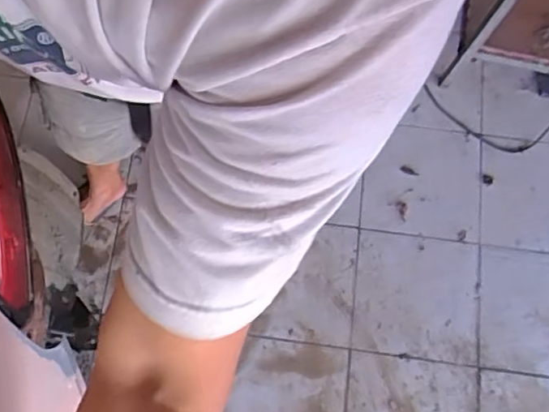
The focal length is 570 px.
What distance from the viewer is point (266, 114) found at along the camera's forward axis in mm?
205

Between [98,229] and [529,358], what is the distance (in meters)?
1.07

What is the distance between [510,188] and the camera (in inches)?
59.60

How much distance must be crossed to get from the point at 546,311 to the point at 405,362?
0.38 meters

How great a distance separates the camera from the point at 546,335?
1415 millimetres

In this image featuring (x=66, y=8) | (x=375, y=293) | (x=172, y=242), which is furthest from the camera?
(x=375, y=293)

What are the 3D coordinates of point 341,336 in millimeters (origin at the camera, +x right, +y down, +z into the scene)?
(152, 309, 1355)

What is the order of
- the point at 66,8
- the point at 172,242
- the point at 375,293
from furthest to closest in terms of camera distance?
the point at 375,293, the point at 172,242, the point at 66,8

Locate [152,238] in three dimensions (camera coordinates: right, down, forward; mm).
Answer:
(-57, 15, 259)

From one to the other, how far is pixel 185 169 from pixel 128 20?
0.07 metres

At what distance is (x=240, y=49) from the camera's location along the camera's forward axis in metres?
0.19

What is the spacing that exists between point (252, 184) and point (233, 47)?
0.06m

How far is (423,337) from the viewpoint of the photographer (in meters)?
1.38

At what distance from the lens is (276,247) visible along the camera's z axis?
0.846ft

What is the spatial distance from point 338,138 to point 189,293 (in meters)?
0.10

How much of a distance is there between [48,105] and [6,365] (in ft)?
1.78

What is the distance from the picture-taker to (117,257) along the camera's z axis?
137.5 centimetres

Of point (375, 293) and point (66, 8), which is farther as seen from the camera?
point (375, 293)

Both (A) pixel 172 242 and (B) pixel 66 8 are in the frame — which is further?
(A) pixel 172 242

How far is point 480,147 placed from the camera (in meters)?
1.55

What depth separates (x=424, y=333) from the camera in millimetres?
1385

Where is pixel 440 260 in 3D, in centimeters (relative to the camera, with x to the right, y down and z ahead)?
(39.8, 13.6, 144.1)
